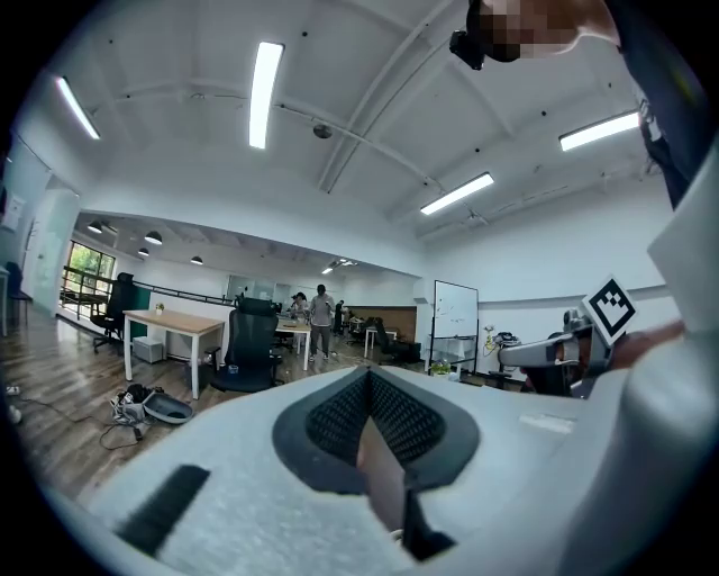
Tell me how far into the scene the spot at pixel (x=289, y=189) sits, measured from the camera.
2.79 metres
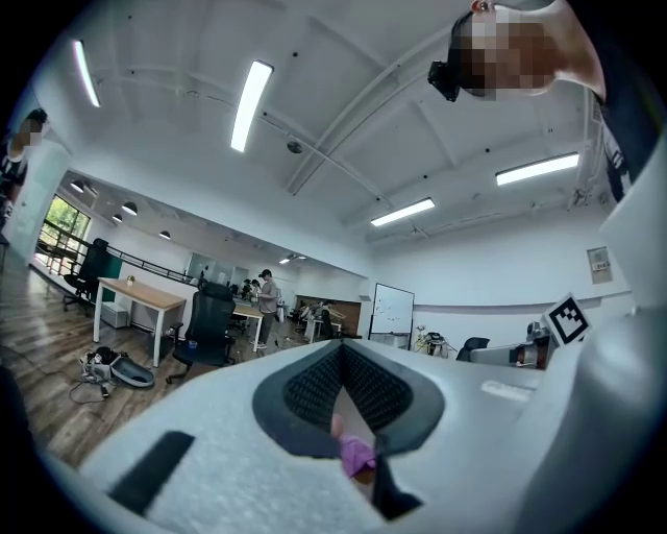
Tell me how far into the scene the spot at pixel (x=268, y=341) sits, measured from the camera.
3.38 metres
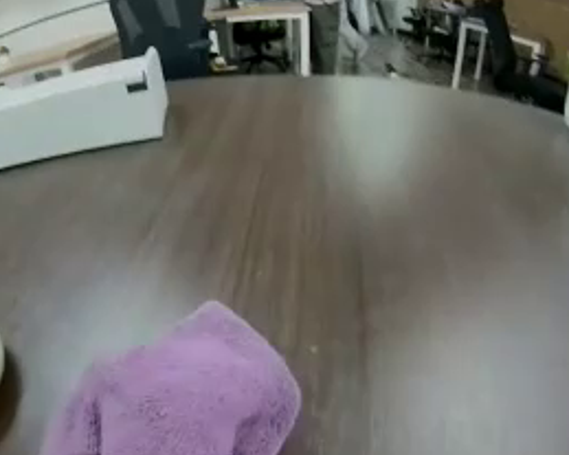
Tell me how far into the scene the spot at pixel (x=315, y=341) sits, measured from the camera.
0.17 metres
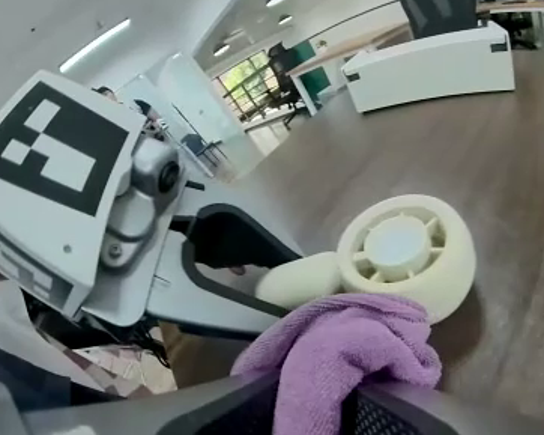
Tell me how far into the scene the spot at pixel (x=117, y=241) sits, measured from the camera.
0.10 metres
